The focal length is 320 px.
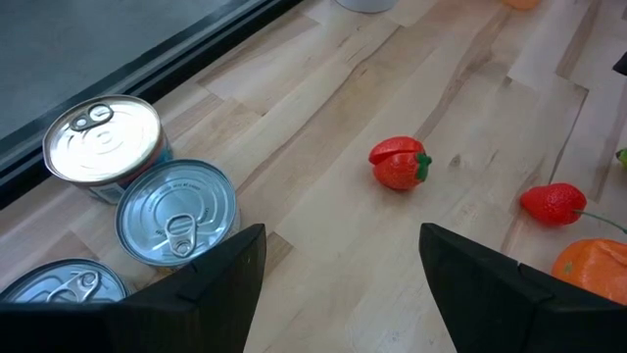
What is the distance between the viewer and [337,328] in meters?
0.227

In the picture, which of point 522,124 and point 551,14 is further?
point 551,14

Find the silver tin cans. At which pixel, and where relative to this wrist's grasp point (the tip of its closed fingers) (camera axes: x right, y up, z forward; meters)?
(176, 208), offset (-0.113, -0.002, 0.123)

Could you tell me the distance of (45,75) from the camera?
0.330m

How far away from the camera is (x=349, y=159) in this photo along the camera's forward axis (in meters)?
0.301

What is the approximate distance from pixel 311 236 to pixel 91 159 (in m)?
0.179

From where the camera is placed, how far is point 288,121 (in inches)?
12.61

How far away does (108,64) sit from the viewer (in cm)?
34.1

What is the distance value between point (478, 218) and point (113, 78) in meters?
0.379

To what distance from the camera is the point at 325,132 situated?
12.40 inches

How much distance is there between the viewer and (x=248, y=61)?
0.361 m

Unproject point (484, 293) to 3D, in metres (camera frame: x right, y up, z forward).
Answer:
(0.038, -0.026, 0.071)

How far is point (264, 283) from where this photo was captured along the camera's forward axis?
0.240 meters

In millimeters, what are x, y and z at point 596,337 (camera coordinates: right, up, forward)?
(41, -23, 46)

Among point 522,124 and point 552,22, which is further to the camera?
point 552,22

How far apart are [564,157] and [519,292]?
1.100ft

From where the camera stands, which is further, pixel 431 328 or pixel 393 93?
pixel 393 93

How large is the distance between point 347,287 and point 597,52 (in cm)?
45.1
